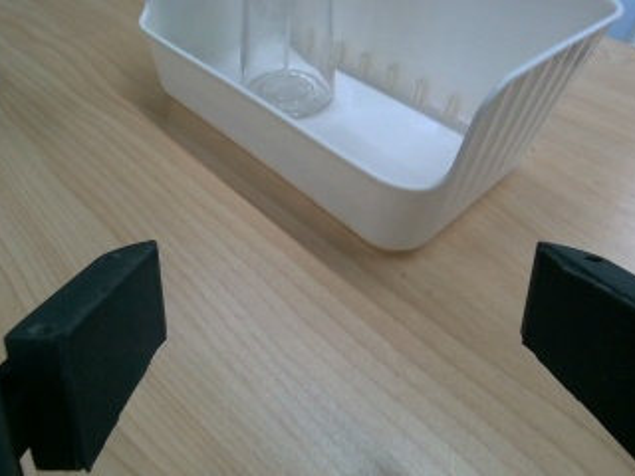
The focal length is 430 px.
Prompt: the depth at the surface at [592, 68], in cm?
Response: 35.2 centimetres

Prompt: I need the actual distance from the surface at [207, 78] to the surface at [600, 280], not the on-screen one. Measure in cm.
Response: 20.3 centimetres

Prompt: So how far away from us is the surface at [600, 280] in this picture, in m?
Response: 0.078 metres

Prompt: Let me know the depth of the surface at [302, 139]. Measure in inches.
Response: 7.5 inches

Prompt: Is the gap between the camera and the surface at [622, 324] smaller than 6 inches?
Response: yes

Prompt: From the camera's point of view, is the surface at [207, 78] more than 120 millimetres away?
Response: yes

